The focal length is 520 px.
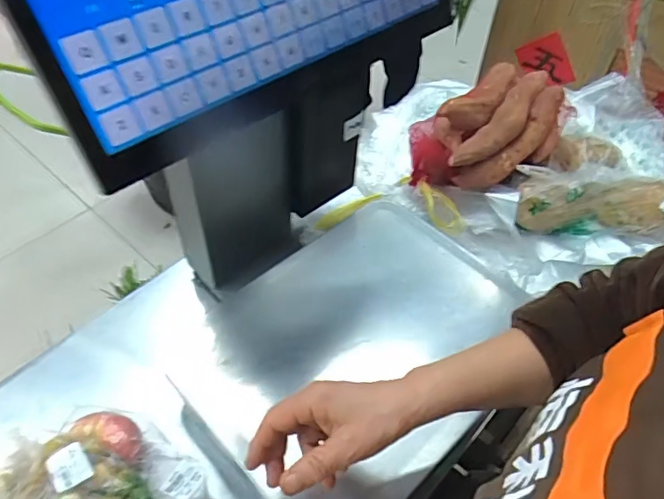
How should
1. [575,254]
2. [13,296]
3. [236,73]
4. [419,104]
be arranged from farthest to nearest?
[13,296], [419,104], [575,254], [236,73]

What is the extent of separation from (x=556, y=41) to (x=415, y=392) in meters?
2.11

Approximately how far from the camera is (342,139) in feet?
2.23

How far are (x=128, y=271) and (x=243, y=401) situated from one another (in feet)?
2.75

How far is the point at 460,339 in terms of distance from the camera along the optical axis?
0.63 metres

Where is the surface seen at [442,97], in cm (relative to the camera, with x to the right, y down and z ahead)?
(22.3, -30.7, 106.2)

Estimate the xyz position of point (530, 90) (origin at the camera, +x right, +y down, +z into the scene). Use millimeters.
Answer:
(325, -260, 859)

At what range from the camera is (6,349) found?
1.66 meters

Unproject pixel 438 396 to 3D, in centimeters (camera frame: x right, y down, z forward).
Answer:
(8.3, 11.4, 40.8)

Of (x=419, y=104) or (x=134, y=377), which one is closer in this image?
(x=134, y=377)

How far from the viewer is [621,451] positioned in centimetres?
25.2

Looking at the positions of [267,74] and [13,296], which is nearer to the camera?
[267,74]

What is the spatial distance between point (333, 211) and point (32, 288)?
1.31 meters

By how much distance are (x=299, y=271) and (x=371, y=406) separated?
0.906 ft

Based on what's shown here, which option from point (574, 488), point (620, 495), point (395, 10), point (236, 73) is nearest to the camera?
point (620, 495)

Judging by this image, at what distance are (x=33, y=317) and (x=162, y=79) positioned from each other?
64.82 inches

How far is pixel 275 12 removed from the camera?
0.39 m

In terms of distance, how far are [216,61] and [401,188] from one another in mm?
522

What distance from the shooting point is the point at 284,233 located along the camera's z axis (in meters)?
0.73

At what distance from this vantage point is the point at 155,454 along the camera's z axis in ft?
1.76

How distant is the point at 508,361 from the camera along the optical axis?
42.4cm

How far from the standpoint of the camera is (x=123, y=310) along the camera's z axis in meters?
0.72

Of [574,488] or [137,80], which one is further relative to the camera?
[137,80]
